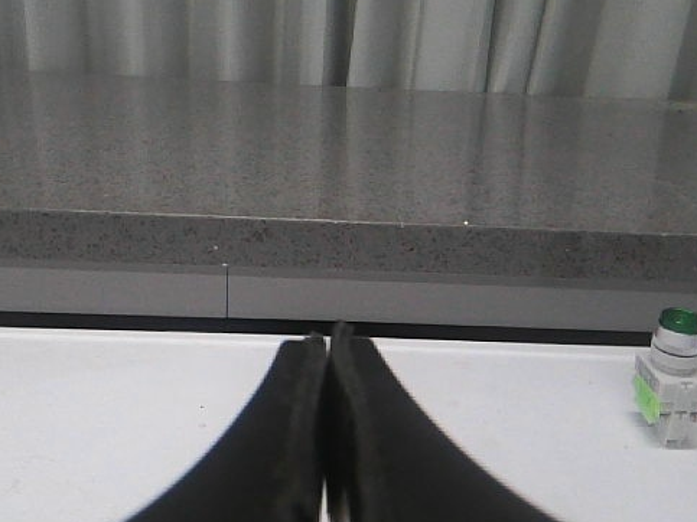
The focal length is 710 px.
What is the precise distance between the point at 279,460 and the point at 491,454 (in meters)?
0.375

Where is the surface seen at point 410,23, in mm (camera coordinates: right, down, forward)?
(96, -366, 1080)

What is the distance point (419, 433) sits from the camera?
88 mm

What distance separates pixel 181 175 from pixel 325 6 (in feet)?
1.786

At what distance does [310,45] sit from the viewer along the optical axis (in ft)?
3.504

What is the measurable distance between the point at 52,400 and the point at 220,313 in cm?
14.2

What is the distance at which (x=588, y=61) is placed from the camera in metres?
1.142

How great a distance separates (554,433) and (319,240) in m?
0.202

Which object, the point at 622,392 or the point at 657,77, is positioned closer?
the point at 622,392

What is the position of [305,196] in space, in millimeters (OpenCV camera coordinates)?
(-35, -51, 561)

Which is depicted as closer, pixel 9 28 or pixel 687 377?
pixel 687 377

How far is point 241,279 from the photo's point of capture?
541mm

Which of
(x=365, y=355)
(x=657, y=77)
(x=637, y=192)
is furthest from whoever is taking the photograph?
(x=657, y=77)

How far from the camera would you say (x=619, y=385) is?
51.0cm

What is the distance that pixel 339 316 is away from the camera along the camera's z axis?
558 mm

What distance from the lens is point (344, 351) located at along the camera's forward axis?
115 millimetres

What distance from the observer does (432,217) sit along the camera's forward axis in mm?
527

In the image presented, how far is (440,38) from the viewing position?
1.071 m

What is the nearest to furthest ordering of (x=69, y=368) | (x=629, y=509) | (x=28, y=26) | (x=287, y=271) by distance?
(x=629, y=509) < (x=69, y=368) < (x=287, y=271) < (x=28, y=26)

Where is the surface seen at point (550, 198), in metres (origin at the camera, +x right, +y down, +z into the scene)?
(0.165, -0.052, 0.585)

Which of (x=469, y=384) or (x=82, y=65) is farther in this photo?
(x=82, y=65)

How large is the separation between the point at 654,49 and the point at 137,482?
1.029 metres

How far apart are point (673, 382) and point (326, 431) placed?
37.7 cm
